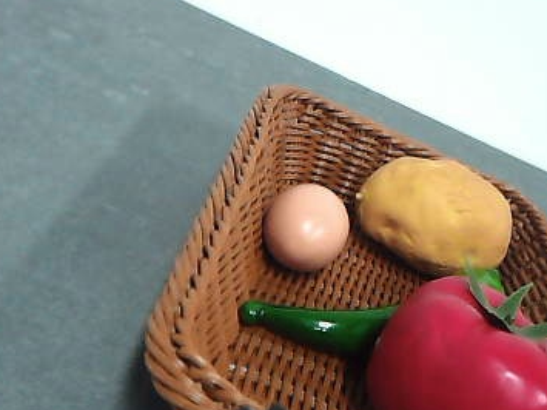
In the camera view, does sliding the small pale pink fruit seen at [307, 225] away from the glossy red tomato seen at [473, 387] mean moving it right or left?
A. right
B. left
B

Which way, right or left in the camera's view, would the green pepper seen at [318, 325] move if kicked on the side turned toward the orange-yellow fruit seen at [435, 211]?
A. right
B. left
B

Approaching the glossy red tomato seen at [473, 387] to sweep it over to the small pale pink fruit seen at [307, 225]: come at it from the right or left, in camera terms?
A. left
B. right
B

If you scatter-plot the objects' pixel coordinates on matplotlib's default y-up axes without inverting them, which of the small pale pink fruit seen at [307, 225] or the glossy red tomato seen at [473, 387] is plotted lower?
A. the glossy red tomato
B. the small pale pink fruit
B

